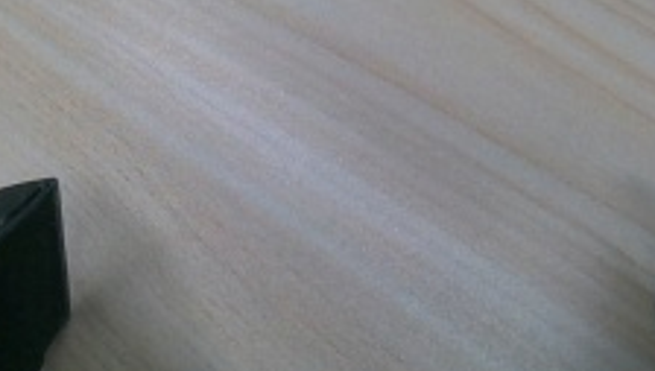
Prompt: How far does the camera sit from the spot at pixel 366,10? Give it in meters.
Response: 0.125 meters.

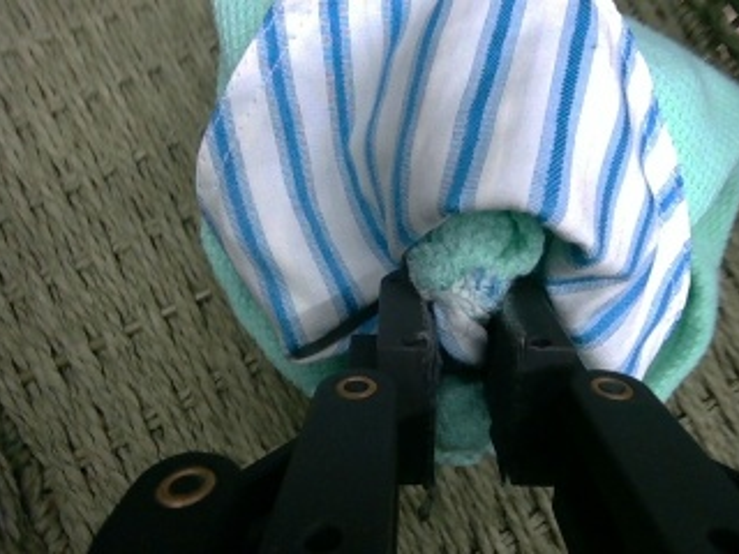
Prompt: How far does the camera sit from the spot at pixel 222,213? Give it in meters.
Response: 0.094 meters.

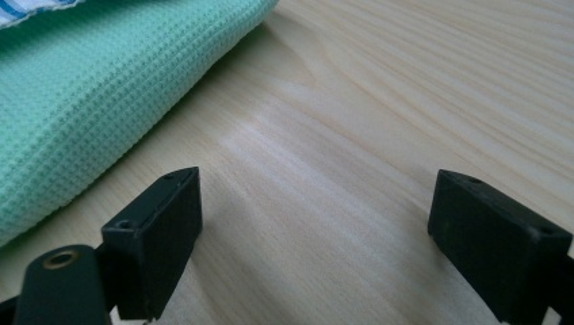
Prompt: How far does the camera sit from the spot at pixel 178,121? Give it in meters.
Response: 0.125 meters.

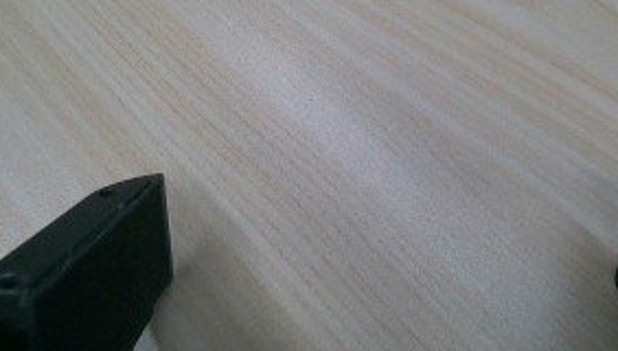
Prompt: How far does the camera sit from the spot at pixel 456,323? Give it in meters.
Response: 0.093 meters.

